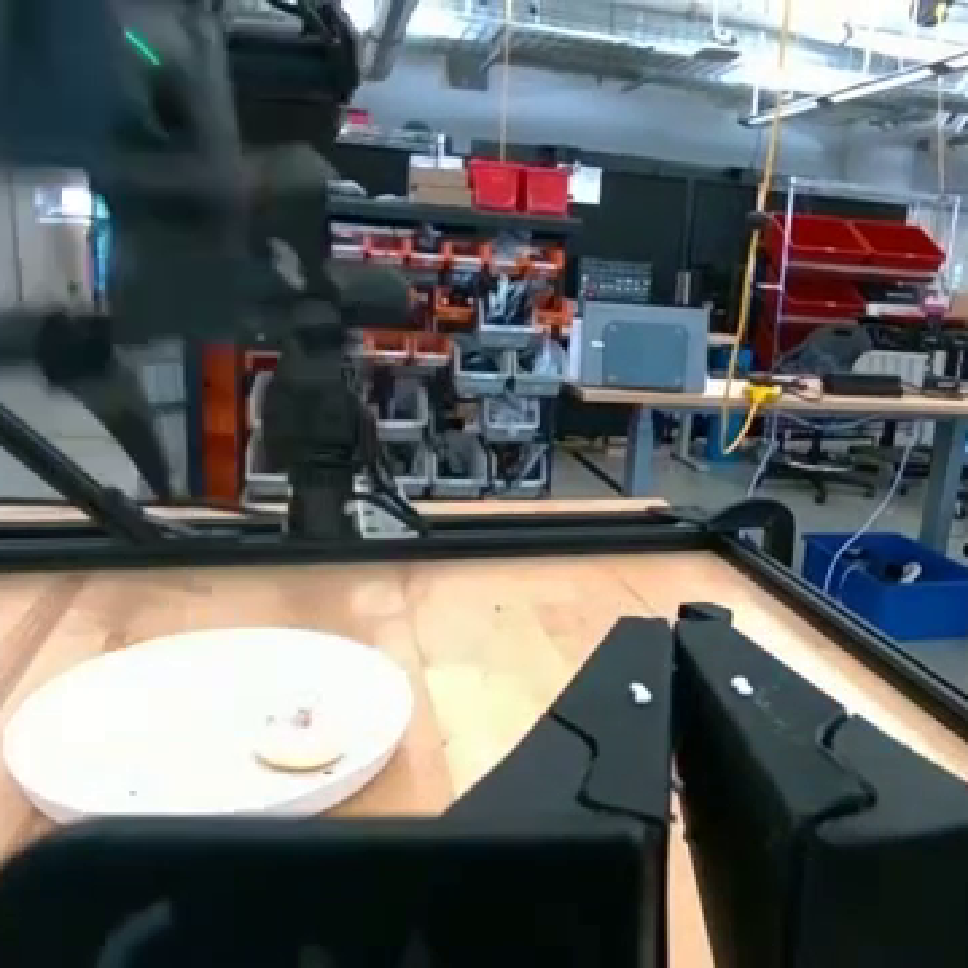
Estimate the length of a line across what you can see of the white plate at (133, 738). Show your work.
Real size ≈ 19.4 cm
Opposite edges: (6, 729), (409, 719)
Size in the image = √((409 − 6)² + (729 − 719)²) = 403 px
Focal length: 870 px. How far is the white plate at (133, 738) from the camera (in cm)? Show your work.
Depth = focal length × real size / size in the image = 870 × 19.4 / 403 = 41.9 cm
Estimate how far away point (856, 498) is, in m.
3.90
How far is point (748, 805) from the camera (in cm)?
7.1
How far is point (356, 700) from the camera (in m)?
0.49
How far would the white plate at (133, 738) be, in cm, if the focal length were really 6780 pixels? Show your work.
Depth = focal length × real size / size in the image = 6780 × 19.4 / 403 = 326.4 cm
